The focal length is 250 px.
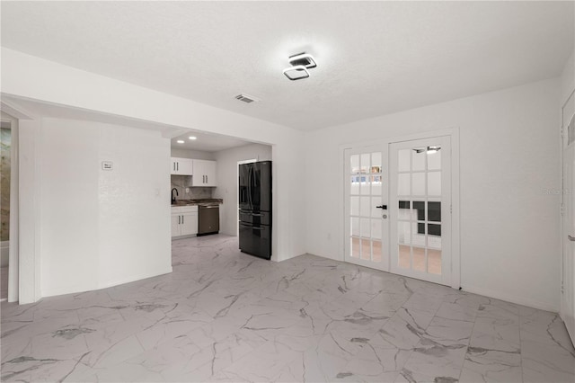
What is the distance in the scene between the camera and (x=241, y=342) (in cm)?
218

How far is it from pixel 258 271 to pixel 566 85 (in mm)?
4206

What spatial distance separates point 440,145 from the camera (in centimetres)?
347

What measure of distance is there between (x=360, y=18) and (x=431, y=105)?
234 cm

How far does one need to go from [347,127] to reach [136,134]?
3380mm

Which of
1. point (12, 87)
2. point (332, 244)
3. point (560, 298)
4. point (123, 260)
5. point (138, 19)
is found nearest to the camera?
point (138, 19)

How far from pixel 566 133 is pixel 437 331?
223cm

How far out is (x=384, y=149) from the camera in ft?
13.1

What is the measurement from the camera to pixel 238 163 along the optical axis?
698 centimetres

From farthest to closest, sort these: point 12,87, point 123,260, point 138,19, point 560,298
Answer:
1. point 123,260
2. point 560,298
3. point 12,87
4. point 138,19

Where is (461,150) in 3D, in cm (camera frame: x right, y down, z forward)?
(226, -53, 329)

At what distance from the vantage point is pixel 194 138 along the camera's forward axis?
5.61 meters

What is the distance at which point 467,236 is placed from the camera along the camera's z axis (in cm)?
327

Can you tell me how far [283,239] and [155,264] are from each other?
7.02 ft

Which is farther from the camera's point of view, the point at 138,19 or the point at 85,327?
the point at 85,327

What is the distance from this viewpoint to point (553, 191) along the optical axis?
107 inches

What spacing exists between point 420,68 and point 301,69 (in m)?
1.18

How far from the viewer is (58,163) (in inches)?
126

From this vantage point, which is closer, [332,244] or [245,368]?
[245,368]

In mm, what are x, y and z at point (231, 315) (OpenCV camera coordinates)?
(-588, 1294, 2656)

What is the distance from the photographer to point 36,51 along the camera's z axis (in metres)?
2.11

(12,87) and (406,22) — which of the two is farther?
(12,87)

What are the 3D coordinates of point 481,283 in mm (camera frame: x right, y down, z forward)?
(2415, 1149, 3162)
